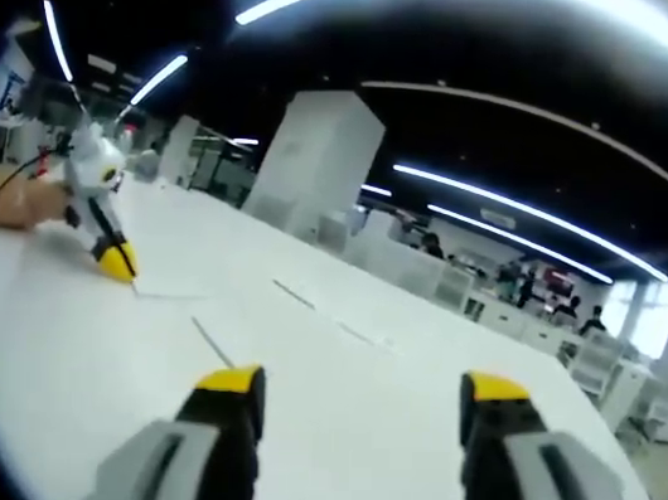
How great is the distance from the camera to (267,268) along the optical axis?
1.751 ft

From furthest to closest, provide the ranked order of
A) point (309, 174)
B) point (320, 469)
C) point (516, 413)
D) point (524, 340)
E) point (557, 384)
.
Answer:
point (309, 174)
point (524, 340)
point (557, 384)
point (320, 469)
point (516, 413)

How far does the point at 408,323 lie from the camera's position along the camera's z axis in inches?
20.49

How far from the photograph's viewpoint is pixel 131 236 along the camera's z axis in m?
0.372

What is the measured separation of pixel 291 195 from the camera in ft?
9.907

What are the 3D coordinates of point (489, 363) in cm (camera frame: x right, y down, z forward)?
(29.4, 22.2, 41.0)

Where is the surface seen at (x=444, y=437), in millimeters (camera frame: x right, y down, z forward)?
(101, 183, 191)

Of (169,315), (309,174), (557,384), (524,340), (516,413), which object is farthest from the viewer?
(309,174)

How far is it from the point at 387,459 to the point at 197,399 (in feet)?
0.533

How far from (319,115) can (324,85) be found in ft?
1.592

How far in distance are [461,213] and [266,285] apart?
416.1 centimetres

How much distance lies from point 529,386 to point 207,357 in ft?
1.682

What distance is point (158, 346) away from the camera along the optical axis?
18.5 centimetres

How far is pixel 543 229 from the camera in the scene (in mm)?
3342

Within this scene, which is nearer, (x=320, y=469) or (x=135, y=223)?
(x=320, y=469)

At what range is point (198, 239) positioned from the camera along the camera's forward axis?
52.8 cm

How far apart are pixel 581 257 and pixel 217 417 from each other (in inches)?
198.78

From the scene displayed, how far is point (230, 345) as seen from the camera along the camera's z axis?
0.240 metres

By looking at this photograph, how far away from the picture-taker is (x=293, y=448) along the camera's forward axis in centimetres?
14.6

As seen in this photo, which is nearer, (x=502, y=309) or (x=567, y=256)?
(x=502, y=309)

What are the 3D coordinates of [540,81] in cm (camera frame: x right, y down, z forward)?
(191.1, -162.6, 153.6)

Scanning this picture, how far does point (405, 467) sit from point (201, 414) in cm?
17.0

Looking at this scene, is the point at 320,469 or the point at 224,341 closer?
the point at 320,469
